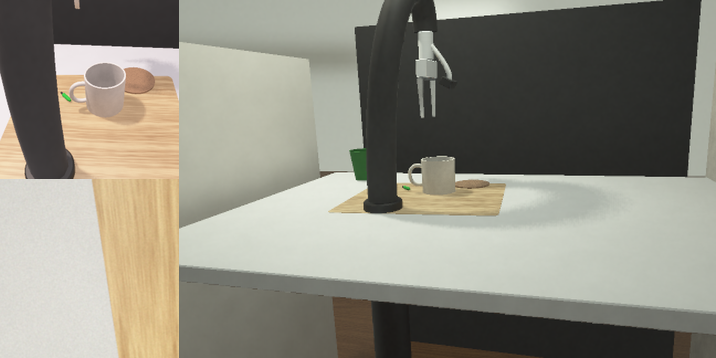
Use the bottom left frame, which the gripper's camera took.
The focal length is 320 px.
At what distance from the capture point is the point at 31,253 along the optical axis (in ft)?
0.93

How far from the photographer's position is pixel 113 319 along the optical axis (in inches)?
12.16

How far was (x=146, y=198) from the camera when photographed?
0.900ft

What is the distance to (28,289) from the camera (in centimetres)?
29.5
